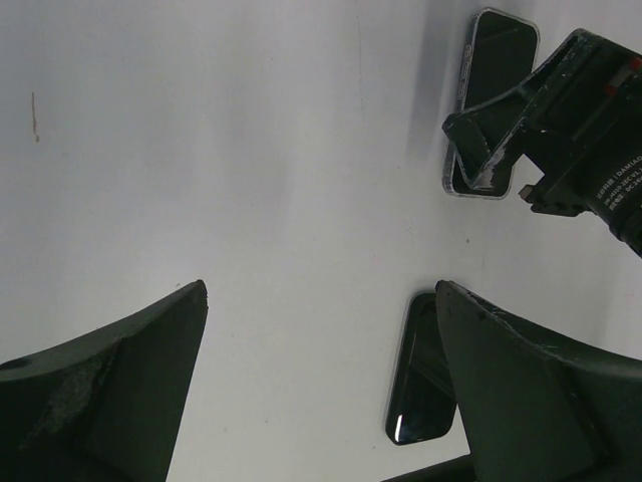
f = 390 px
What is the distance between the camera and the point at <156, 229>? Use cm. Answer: 24.5 centimetres
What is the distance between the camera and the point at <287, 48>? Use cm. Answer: 25.5 centimetres
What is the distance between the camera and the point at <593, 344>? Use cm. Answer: 50.5 centimetres
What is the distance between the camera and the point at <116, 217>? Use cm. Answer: 23.4 centimetres
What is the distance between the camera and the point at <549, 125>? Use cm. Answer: 22.1 centimetres
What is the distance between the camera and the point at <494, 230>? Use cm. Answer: 37.7 centimetres
